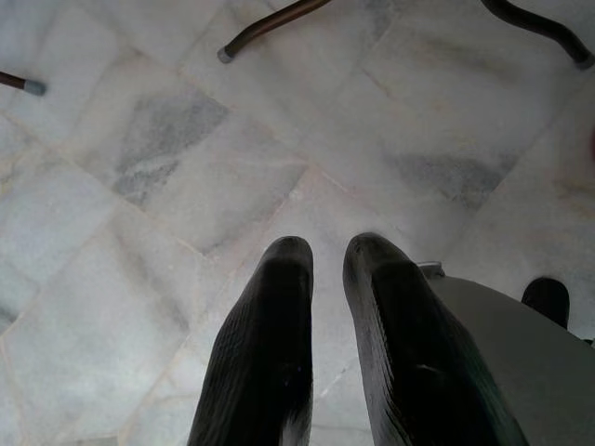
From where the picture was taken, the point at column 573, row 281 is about 62.6 cm away.
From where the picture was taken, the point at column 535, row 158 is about 64.7 cm away.
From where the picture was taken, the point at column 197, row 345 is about 69.2 cm away.
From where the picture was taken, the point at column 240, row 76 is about 71.3 cm away.
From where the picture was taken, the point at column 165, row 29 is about 74.7 cm away.
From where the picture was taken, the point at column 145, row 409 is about 70.0 cm away.
